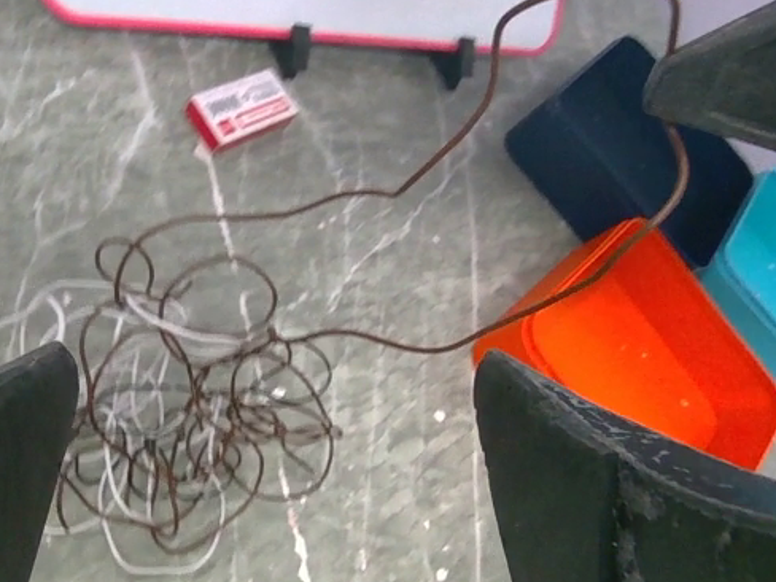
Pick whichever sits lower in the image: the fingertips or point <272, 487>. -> Point <272, 487>.
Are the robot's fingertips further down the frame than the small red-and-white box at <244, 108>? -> Yes.
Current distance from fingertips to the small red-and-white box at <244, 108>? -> Roughly 32.7 centimeters.
